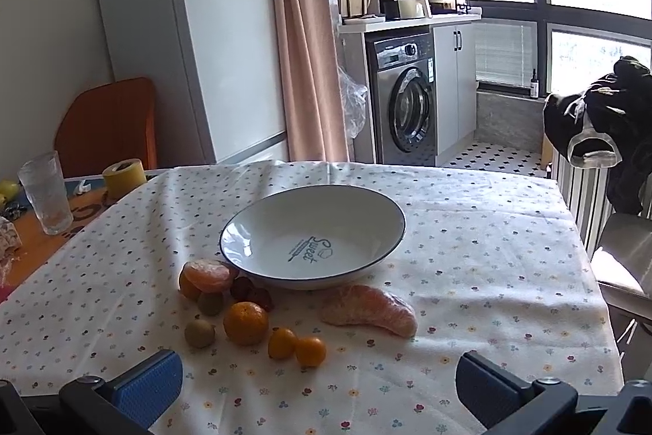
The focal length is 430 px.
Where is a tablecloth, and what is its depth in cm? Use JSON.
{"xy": [476, 239], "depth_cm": 48.0}
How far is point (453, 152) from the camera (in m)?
2.600
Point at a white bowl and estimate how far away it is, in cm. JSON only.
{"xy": [313, 239], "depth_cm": 51.6}
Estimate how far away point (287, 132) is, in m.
1.479
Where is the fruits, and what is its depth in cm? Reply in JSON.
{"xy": [247, 322], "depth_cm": 36.9}
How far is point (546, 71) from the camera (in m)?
2.371
